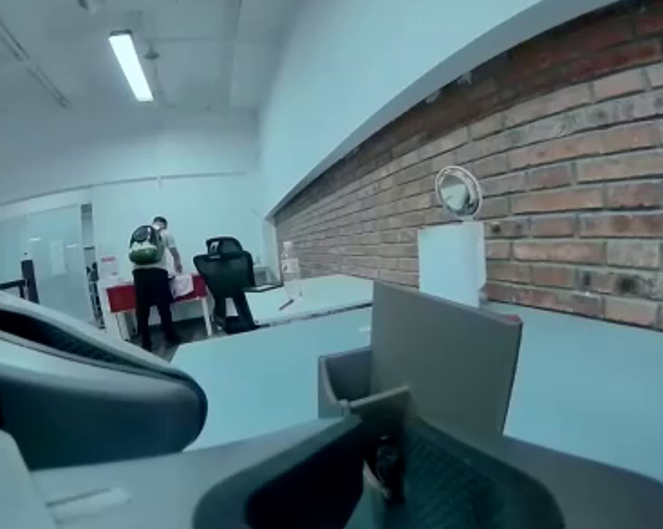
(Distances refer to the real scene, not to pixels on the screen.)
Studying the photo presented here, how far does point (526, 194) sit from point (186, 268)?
385.2 centimetres

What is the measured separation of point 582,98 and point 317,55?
4.986 ft

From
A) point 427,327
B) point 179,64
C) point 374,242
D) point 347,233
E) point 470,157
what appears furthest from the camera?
point 179,64

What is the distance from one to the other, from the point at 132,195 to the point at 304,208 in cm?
265.2

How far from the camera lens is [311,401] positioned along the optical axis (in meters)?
0.33

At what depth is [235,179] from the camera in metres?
3.73

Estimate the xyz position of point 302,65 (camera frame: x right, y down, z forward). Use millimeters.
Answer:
(-240, -1373, 1707)

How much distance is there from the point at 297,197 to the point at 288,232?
23.40 inches

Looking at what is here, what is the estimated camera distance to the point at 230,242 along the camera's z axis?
79.10 inches

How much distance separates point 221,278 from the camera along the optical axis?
2022mm

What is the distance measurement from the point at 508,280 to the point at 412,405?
601mm

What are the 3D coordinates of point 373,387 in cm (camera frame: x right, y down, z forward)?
(3.4, 10.8, 22.2)

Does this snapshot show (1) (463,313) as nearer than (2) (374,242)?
Yes

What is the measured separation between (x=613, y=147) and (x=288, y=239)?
9.736 ft

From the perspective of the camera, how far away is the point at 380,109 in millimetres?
881

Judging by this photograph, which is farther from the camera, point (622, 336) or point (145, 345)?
point (145, 345)

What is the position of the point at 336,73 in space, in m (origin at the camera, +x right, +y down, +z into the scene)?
(-0.002, -0.931, 1.202)

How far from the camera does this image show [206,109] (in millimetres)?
3600

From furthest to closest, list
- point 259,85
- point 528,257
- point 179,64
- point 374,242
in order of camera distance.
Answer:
point 259,85
point 179,64
point 374,242
point 528,257

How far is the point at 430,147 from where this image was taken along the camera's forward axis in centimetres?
83.9

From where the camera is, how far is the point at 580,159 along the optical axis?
15.78 inches

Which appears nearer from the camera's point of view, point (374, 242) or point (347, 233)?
point (374, 242)

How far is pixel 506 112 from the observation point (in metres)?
0.55
